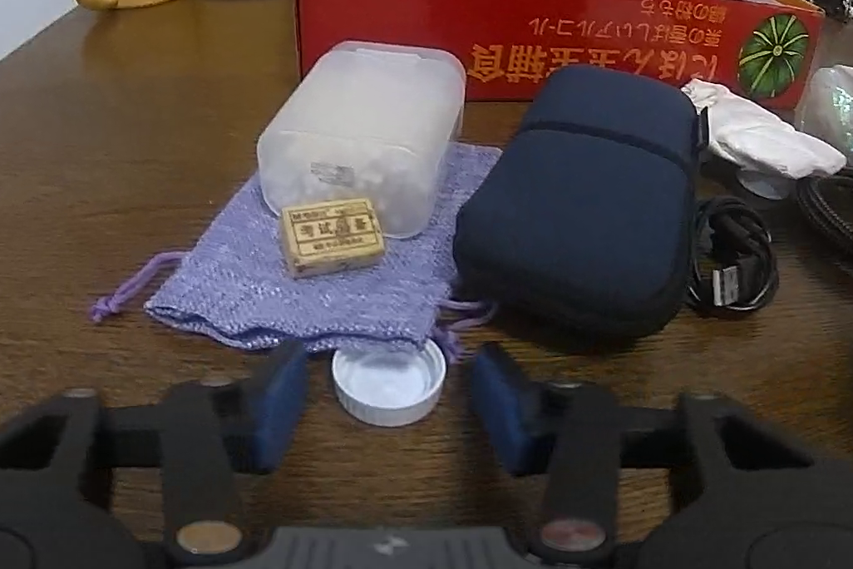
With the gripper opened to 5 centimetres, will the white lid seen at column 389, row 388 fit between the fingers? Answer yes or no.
yes

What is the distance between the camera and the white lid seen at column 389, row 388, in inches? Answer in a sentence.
Seen from the camera, the white lid seen at column 389, row 388 lies at a depth of 6 inches.

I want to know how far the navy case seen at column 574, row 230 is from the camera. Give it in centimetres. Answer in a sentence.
The navy case seen at column 574, row 230 lies at roughly 17 centimetres from the camera.

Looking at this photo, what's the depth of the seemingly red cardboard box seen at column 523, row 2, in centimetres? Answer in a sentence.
The camera sees the seemingly red cardboard box seen at column 523, row 2 at a depth of 29 centimetres.

